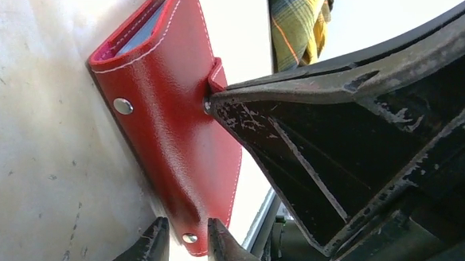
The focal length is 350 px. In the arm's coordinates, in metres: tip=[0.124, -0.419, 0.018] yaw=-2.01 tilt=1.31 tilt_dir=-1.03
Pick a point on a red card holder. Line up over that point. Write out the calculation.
Red card holder: pixel (158, 79)
Where the gripper would land: (185, 223)
Error right in the image: about -0.037 m
Error up in the image: about 0.050 m
Image right, in the arm's axes = (cos(yaw), sin(yaw)) = (cos(-2.01), sin(-2.01)) = (-0.425, -0.905)
Image up, in the arm's axes = (-sin(yaw), cos(yaw)) = (0.905, -0.425)
Move = error right * image right + error up * image up = -0.037 * (-0.425, -0.905) + 0.050 * (0.905, -0.425) = (0.061, 0.012) m
Goal = tip + move = (0.124, -0.419) + (0.061, 0.012) = (0.185, -0.407) m
Length of the move = sqrt(0.061^2 + 0.012^2) = 0.062 m
Lined up already (within 0.02 m)? 0.062 >= 0.02, so no
